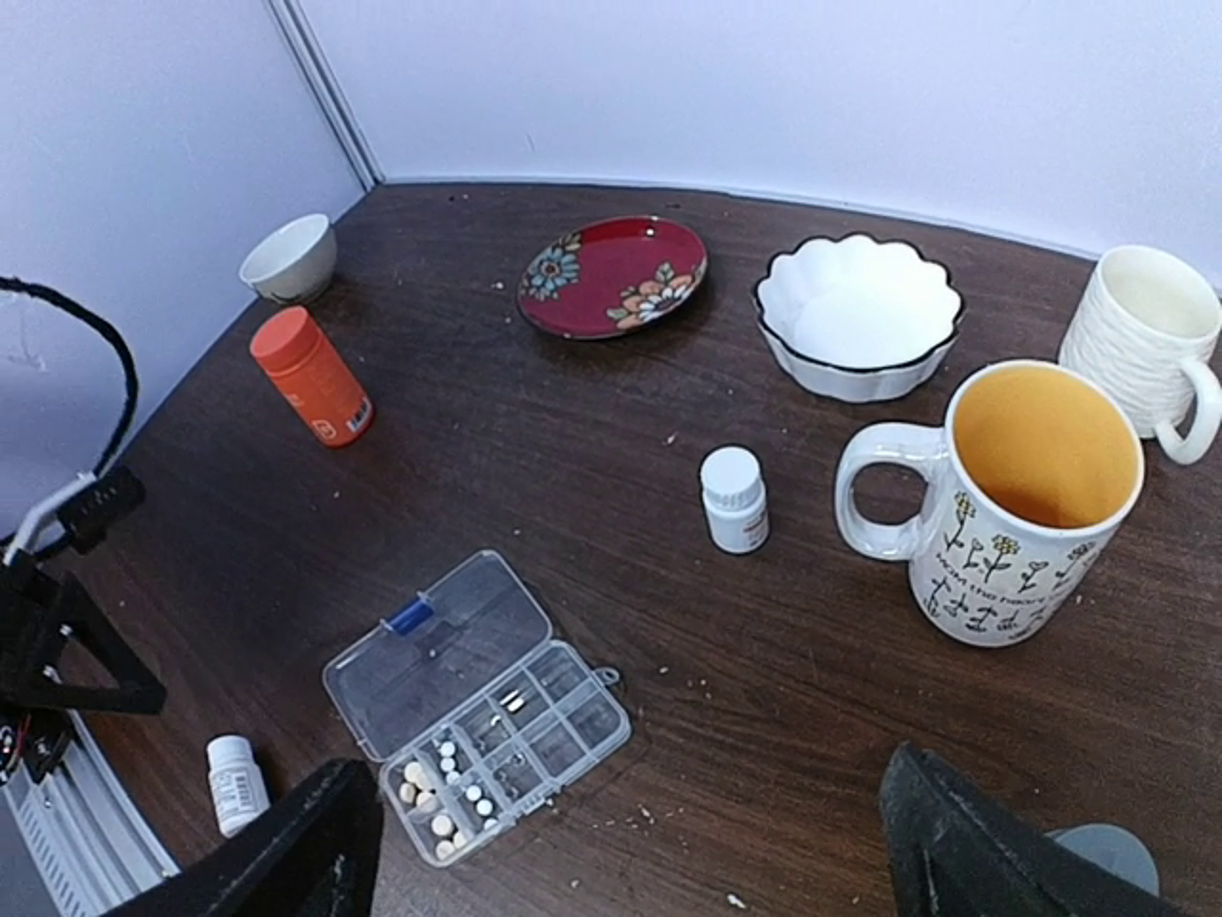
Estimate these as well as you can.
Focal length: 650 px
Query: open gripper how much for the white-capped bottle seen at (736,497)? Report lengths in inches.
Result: about 1.2 in
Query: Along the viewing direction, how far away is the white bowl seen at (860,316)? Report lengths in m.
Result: about 0.425 m
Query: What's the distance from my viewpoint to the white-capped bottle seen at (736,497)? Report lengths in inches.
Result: about 12.3 in
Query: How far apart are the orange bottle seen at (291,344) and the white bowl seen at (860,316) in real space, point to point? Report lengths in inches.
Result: about 15.7 in
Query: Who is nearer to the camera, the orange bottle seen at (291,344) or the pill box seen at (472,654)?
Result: the pill box
